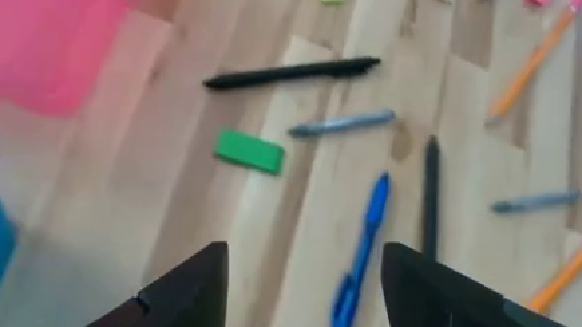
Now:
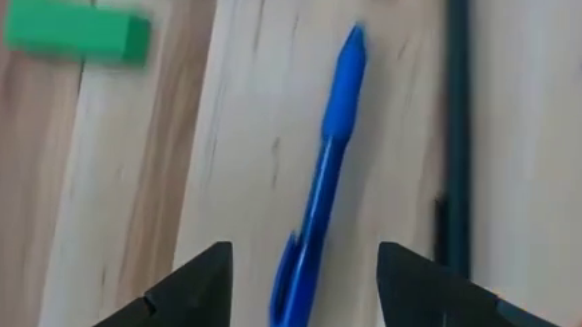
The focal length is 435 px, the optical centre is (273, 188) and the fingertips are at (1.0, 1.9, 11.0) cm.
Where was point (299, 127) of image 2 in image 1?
[352, 217]
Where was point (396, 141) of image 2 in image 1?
[400, 232]
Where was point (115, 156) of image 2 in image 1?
[259, 217]
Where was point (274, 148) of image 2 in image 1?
[339, 226]
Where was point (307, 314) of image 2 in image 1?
[352, 315]
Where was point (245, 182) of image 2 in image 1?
[323, 242]
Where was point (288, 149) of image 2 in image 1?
[346, 228]
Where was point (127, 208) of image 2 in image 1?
[262, 246]
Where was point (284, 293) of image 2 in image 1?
[341, 302]
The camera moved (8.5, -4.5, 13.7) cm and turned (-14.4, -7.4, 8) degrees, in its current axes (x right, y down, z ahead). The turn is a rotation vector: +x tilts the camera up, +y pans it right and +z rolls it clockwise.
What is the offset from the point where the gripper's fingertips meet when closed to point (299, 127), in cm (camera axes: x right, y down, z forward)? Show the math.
Same point in image 1: (352, 217)
Lens distortion: small
With the camera's turn undone = (352, 217) rotated by (14.4, 7.4, -8) degrees = (410, 90)
Parallax in x = 410 − 299 = 111 px
Pixels from centre = 410 − 273 = 137 px
Depth = (focal length × move right − pixels from centre × move ahead) ÷ parallax = (435 × 8.5 − 137 × 13.7) ÷ 111 = (3697.5 − 1876.9) ÷ 111 = 1820.6 ÷ 111 = 16.4 cm
Right of the camera = (x − centre x) × depth ÷ focal length = (299 − 273) × 16.4 ÷ 435 = 1.0 cm
Down from the camera = (y − centre y) × depth ÷ focal length = (127 − 188) × 16.4 ÷ 435 = -2.3 cm
From the fingertips = (right, down, depth) − fingertips = (1.0, -2.3, 16.4) − (1.0, 1.9, 11.0) = (0.0, -4.2, 5.4) cm
Between the fingers? no
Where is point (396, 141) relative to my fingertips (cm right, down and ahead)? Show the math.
Same point in image 1: (400, 232)
Lens distortion: small
With the camera's turn undone = (400, 232) rotated by (14.4, 7.4, -8) degrees = (463, 98)
Parallax in x = 463 − 396 = 67 px
Pixels from centre = 463 − 273 = 190 px
Depth = (focal length × move right − pixels from centre × move ahead) ÷ parallax = (435 × 8.5 − 190 × 13.7) ÷ 67 = (3697.5 − 2603) ÷ 67 = 1094.5 ÷ 67 = 16.3 cm
Right of the camera = (x − centre x) × depth ÷ focal length = (396 − 273) × 16.3 ÷ 435 = 4.6 cm
Down from the camera = (y − centre y) × depth ÷ focal length = (141 − 188) × 16.3 ÷ 435 = -1.8 cm
From the fingertips = (right, down, depth) − fingertips = (4.6, -1.8, 16.3) − (1.0, 1.9, 11.0) = (3.6, -3.7, 5.3) cm
Between the fingers? no
